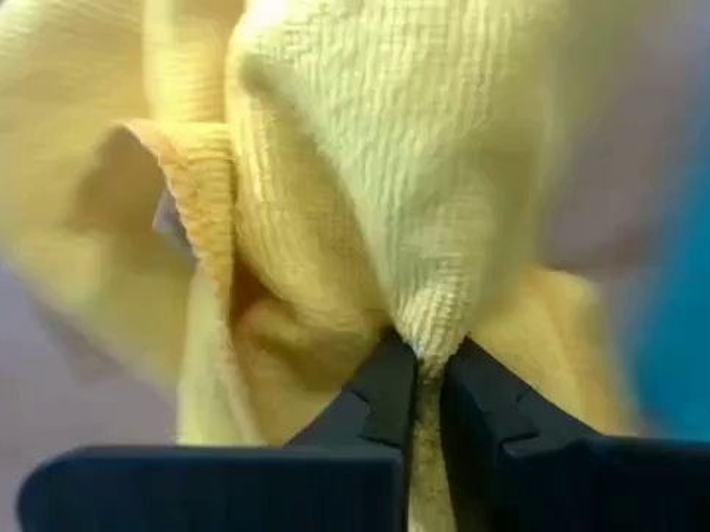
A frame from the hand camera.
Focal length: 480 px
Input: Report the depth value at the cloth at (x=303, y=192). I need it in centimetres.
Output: 10.1 centimetres.
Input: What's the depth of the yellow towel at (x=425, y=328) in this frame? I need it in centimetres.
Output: 8.9 centimetres.
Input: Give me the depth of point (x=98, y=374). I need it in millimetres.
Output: 147 millimetres.
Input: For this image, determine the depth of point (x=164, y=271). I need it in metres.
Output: 0.133 metres.
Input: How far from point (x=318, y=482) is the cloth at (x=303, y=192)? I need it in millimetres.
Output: 74 millimetres.
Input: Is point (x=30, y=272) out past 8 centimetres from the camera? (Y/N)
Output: Y.
